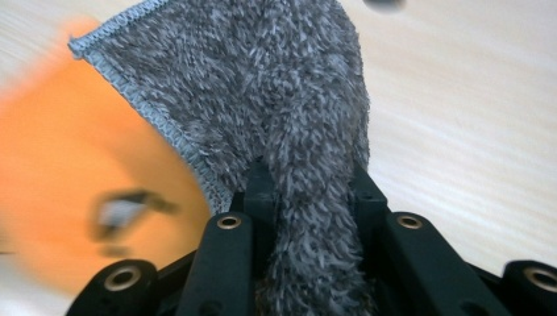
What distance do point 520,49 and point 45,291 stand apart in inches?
17.87

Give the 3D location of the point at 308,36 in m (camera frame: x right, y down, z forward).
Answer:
(0.011, -0.043, 0.101)

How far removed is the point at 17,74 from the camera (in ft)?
0.89

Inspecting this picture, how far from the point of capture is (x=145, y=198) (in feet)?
0.71

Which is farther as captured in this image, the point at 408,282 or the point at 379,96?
the point at 379,96

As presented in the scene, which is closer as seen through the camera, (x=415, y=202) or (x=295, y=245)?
(x=295, y=245)

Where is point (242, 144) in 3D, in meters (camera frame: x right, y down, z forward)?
(-0.013, -0.005, 0.109)

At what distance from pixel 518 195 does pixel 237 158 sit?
0.759 feet

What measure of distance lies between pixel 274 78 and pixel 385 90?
0.635ft

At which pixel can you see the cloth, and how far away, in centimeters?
(264,73), 10.4 centimeters

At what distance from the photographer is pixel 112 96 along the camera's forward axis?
0.26m

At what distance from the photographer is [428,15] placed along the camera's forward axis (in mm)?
303

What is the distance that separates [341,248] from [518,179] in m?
0.23

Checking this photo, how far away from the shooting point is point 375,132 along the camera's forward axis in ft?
0.80

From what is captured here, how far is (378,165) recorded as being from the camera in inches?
9.06

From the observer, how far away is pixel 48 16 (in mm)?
305

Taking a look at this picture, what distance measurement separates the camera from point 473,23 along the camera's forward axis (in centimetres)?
29.9

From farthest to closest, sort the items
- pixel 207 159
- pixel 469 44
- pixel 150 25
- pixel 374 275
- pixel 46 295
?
pixel 469 44, pixel 46 295, pixel 150 25, pixel 207 159, pixel 374 275
